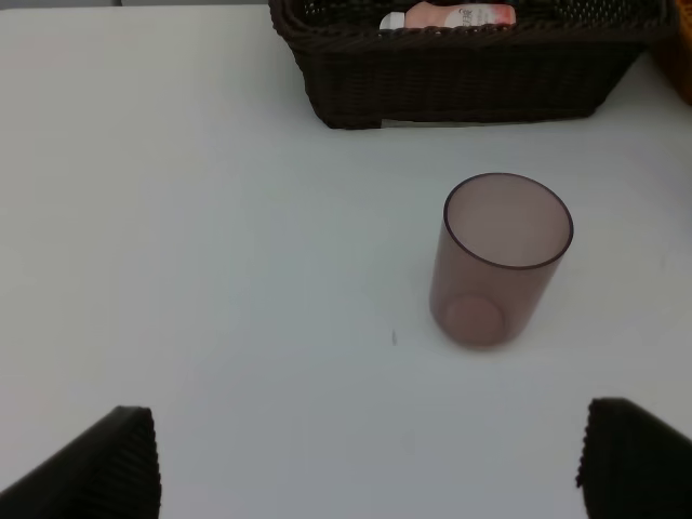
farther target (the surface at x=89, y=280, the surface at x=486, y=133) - The surface at x=486, y=133.
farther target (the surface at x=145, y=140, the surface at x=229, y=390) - The surface at x=145, y=140.
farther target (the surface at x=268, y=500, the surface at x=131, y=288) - The surface at x=131, y=288.
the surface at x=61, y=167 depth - 489 millimeters.
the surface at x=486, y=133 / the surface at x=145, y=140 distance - 271 millimeters.
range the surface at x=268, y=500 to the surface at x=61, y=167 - 296 millimeters.
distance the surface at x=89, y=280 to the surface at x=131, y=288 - 28 millimeters.
